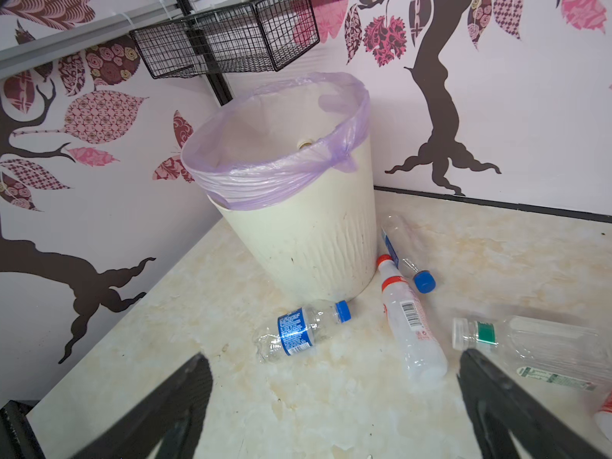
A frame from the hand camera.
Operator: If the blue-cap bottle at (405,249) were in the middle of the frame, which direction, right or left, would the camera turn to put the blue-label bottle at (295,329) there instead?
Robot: Left.
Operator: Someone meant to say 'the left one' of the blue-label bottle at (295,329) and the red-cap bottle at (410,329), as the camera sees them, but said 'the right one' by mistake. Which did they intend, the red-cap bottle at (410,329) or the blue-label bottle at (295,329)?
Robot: The blue-label bottle.
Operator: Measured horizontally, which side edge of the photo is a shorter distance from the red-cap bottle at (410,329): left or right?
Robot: Right.
